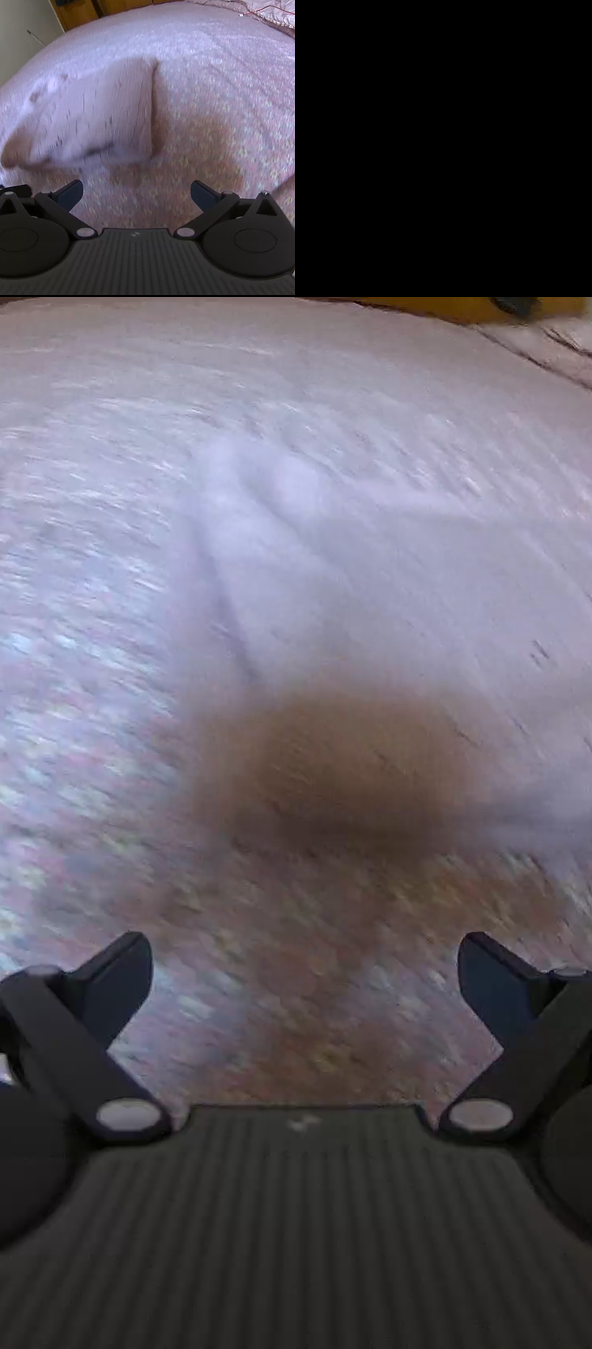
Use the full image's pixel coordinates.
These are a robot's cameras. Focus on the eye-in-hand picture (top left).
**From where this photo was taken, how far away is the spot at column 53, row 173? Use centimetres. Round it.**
roughly 22 centimetres

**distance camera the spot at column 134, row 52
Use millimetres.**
roughly 397 millimetres

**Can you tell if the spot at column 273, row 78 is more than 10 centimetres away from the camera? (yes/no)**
yes

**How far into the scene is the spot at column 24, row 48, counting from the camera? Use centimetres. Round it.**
roughly 162 centimetres

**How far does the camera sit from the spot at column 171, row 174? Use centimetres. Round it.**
roughly 19 centimetres

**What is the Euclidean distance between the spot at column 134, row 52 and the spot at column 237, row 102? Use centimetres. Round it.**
roughly 31 centimetres

